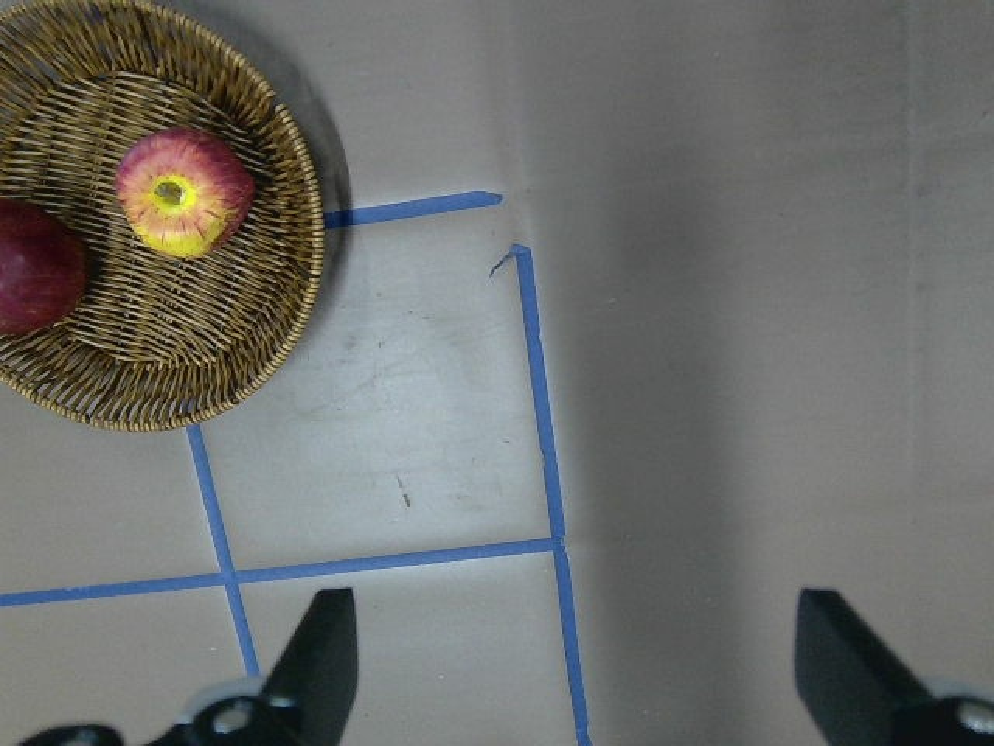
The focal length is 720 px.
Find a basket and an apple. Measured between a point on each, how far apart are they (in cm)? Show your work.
Basket: at (166, 342), depth ≈ 46.4 cm
Apple: at (184, 187), depth ≈ 38.3 cm
Gap across the image ≈ 9.3 cm
Depth gap = 46.4 − 38.3 = 8.1 cm
Total distance = √(gap across the image² + depth gap²) = √(9.3² + 8.1²) = 12.3 cm
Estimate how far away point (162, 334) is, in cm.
46.2
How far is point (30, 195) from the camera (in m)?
0.44
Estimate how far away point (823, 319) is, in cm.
45.2
